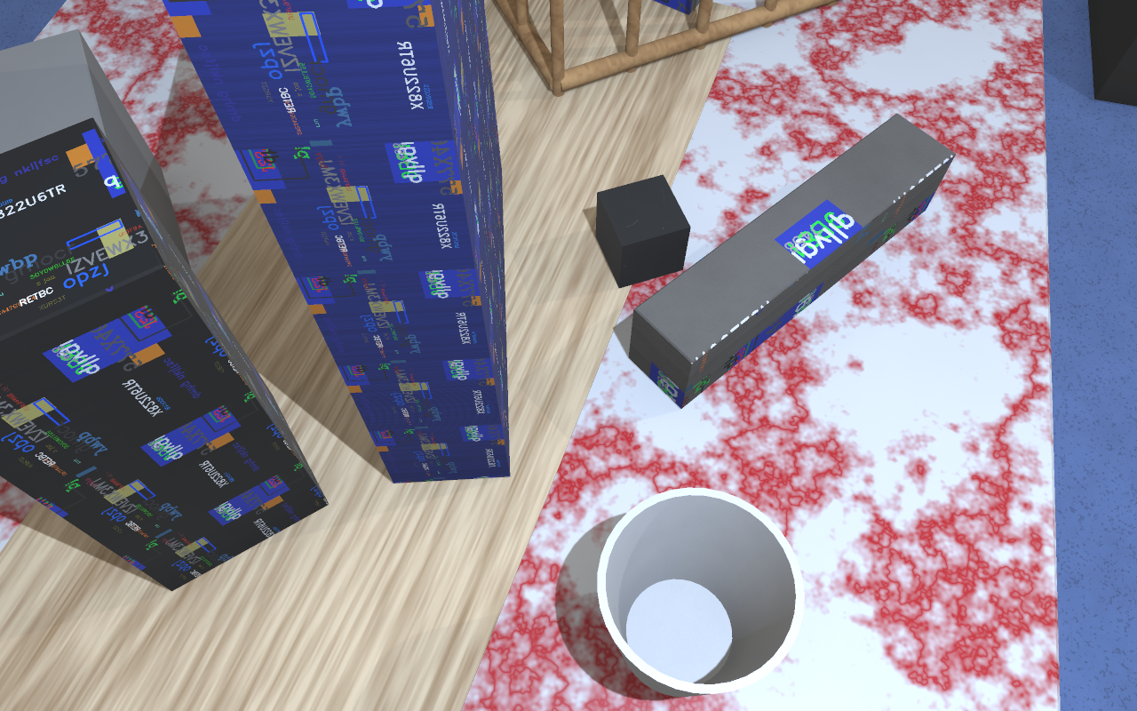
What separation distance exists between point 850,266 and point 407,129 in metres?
0.31

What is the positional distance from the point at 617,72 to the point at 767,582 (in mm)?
332

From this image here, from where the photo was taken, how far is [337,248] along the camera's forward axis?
252mm

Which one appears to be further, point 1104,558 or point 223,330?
point 1104,558

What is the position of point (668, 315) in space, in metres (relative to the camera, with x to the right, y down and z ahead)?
(0.046, -0.018, 0.398)

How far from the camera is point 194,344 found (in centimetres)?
27.0

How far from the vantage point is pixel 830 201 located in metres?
0.43

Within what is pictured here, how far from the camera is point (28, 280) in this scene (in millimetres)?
237

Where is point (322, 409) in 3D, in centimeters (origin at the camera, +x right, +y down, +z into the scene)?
(-12.0, 2.6, 42.6)

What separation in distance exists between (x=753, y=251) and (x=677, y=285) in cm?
4.2

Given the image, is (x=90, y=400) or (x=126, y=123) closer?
(x=90, y=400)

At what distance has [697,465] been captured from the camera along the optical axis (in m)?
0.41

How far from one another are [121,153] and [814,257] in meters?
0.33

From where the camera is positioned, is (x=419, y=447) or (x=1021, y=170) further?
(x=1021, y=170)

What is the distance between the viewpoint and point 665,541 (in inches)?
13.77

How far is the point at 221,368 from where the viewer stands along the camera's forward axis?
0.29 m

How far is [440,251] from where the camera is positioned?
25.6 cm
